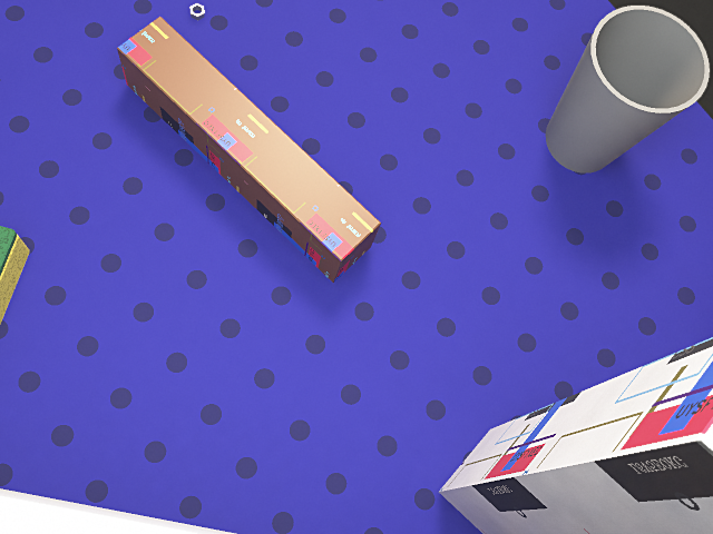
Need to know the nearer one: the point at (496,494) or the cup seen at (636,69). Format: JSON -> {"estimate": "point at (496,494)"}
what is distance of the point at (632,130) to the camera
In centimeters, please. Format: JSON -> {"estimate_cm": 48.8}
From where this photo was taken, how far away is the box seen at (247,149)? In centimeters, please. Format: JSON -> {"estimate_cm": 48.7}
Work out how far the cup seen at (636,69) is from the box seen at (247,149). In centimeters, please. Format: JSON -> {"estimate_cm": 26.4}
